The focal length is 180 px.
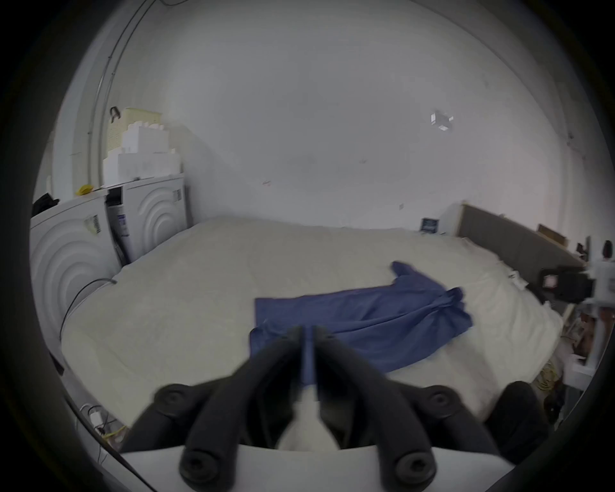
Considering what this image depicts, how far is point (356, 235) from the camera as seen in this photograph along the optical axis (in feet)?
3.382

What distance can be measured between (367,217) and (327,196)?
329mm

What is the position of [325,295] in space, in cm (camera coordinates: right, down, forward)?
(5.1, 14.0, 50.6)

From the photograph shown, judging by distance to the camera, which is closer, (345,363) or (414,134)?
(345,363)

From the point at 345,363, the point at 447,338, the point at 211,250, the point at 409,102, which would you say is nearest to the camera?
the point at 345,363

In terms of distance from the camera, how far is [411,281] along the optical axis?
560 millimetres

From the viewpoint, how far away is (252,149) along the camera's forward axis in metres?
1.089

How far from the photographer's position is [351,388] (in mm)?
52

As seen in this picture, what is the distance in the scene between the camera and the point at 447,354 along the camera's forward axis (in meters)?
0.302

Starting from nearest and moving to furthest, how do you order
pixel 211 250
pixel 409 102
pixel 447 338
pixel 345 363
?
pixel 345 363, pixel 447 338, pixel 211 250, pixel 409 102

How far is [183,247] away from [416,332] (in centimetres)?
93.1

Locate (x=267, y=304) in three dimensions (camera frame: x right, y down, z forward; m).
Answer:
(-0.104, 0.150, 0.453)

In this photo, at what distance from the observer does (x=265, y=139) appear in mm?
1065

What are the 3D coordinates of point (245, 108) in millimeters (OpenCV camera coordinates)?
(-432, -953, 968)

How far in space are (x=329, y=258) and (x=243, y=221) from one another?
68.3 cm

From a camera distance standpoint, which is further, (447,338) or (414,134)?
(414,134)

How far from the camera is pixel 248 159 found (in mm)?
1114

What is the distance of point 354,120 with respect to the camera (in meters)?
1.017

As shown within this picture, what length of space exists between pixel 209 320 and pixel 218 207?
1067 millimetres

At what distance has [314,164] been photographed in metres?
1.137

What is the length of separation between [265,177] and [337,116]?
655mm

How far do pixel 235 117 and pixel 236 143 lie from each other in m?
0.198

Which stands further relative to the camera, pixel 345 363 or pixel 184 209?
pixel 184 209
